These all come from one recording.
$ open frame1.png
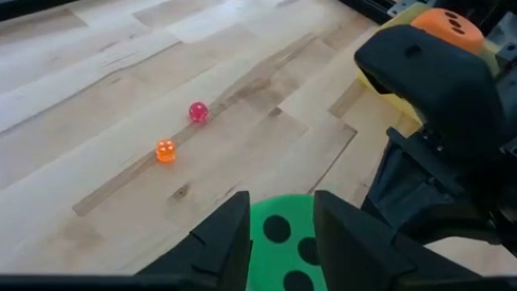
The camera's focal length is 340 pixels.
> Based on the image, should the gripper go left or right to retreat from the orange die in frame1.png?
right
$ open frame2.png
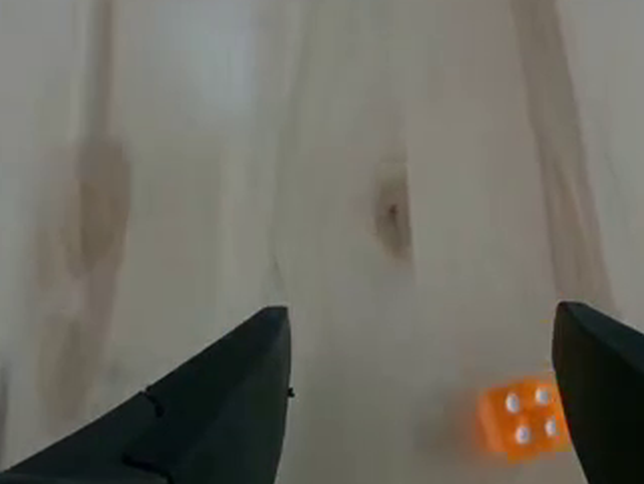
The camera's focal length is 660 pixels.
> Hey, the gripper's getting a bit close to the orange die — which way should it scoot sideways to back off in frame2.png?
left
